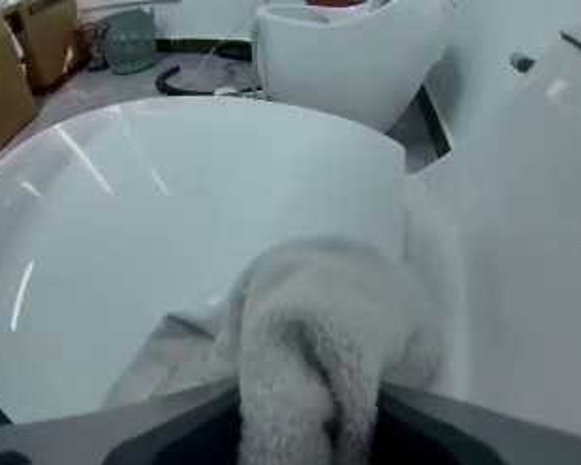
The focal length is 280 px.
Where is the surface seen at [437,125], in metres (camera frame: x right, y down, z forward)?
(0.624, -0.468, 1.088)

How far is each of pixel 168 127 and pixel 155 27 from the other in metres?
1.813

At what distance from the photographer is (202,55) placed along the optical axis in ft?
5.169

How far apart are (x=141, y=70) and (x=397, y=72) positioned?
55.80 inches

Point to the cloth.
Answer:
(313,379)

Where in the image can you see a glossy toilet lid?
(172, 211)

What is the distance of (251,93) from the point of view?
1.177m

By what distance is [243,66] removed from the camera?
147.0 centimetres

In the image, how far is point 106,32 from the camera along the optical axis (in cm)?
117.0

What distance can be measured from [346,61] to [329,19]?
15.58 inches

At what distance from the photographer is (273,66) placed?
0.902 meters

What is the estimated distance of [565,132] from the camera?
0.152 meters

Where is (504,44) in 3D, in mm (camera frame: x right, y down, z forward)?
(618, -565, 616)

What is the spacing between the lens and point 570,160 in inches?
5.74

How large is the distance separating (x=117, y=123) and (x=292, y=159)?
0.221 m

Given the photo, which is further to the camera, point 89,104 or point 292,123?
point 89,104

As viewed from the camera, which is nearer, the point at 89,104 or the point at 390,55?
the point at 390,55

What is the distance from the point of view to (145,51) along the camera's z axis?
1.381 m
